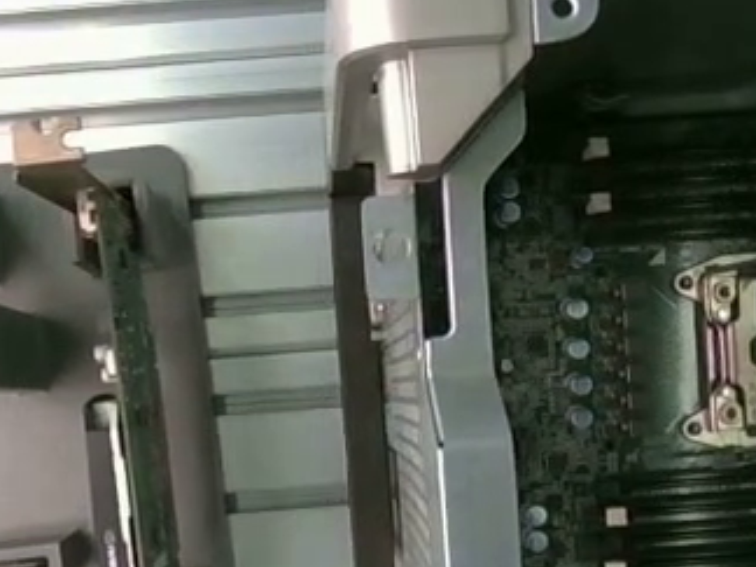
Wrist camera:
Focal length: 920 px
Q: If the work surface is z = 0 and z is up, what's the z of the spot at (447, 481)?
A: ~0.167 meters
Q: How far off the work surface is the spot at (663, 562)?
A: ~0.018 meters
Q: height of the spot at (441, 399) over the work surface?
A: ~0.158 meters
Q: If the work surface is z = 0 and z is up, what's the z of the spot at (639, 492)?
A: ~0.018 meters
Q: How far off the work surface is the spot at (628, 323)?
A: ~0.019 meters
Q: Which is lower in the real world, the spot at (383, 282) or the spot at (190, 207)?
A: The spot at (190, 207)
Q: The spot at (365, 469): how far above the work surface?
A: ~0.015 meters
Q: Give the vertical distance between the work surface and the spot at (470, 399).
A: ~0.158 meters
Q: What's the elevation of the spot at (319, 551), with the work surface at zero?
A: ~0.000 meters
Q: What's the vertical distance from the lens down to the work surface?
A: ~0.371 meters
